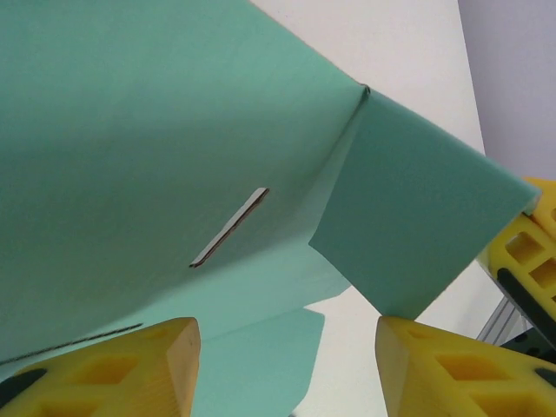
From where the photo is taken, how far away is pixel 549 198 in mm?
106

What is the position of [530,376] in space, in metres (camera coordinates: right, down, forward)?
(0.045, 0.030, 0.060)

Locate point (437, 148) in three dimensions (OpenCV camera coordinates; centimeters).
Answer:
(3.9, -1.4, 8.1)

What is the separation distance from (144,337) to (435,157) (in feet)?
0.264

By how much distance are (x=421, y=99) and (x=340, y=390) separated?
358mm

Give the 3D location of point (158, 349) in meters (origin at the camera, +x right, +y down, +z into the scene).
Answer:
(-0.025, 0.030, 0.072)

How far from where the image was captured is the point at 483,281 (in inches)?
21.44

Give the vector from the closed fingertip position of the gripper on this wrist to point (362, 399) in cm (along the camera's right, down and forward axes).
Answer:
(8.7, 15.9, 25.0)

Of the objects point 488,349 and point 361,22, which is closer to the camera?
point 488,349

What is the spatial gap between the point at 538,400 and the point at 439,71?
50.8cm

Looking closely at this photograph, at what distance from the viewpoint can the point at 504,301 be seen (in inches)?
23.43

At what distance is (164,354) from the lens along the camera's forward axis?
7.0cm

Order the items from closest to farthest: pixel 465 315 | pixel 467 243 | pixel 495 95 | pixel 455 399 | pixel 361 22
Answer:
pixel 455 399 < pixel 467 243 < pixel 361 22 < pixel 465 315 < pixel 495 95

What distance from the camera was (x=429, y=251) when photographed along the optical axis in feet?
0.279

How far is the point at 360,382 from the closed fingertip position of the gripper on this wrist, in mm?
299

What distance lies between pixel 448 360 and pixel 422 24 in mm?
491

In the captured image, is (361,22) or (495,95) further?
(495,95)

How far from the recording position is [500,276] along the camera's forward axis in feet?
0.354

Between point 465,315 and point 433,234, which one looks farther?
point 465,315

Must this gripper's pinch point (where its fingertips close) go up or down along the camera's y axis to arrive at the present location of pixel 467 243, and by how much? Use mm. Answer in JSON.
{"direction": "up", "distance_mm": 26}

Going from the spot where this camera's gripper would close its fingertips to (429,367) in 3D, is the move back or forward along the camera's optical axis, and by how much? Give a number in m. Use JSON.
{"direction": "back", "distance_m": 0.029}

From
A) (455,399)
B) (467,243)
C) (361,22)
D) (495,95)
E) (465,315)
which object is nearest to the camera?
(455,399)

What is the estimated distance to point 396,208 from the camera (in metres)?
0.091

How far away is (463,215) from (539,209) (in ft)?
0.157

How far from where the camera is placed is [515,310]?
0.614 m

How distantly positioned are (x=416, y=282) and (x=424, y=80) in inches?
17.05

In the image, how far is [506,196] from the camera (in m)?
0.071
